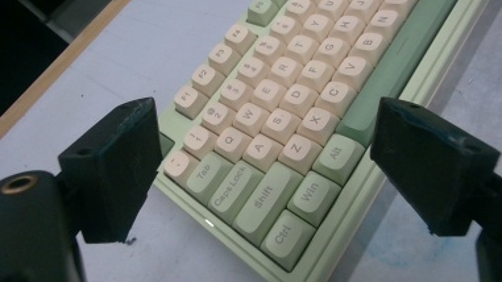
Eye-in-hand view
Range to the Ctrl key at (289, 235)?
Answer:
about 13 centimetres
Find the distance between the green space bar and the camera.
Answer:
about 15 centimetres
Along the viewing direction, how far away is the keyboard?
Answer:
about 17 centimetres
